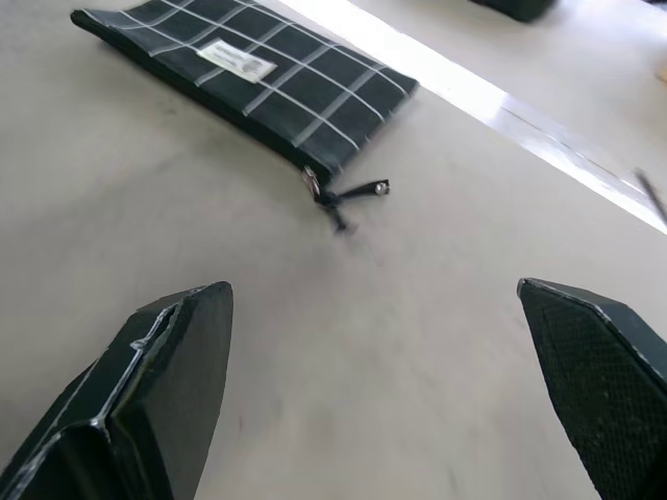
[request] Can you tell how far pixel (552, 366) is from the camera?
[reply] 8.6 centimeters
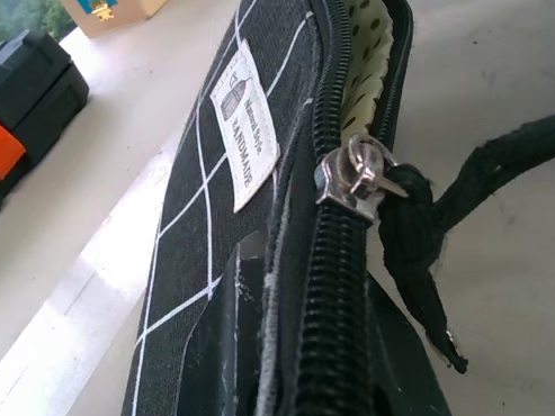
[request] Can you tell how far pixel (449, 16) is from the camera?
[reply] 20.6 centimeters
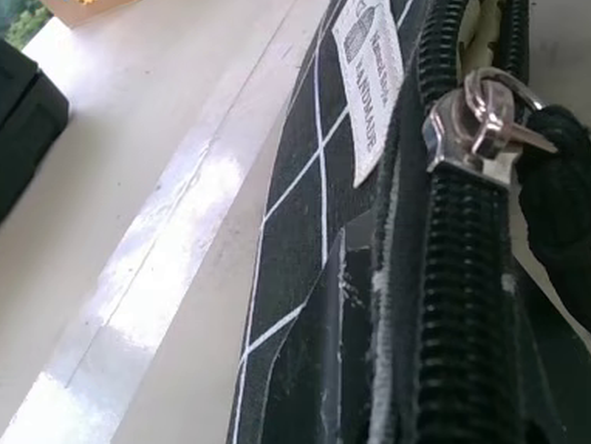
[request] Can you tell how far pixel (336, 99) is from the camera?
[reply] 13.8 centimeters
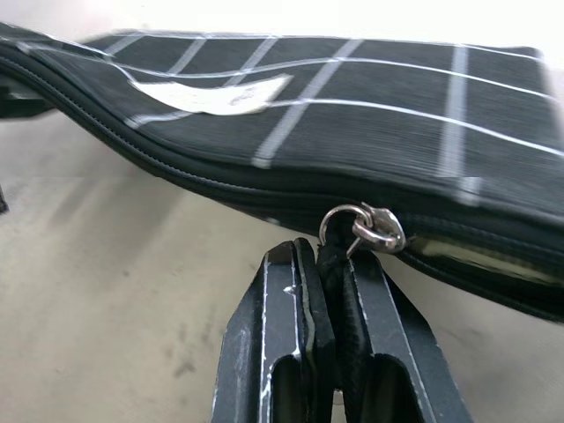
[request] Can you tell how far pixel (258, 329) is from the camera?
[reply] 6.3 centimeters
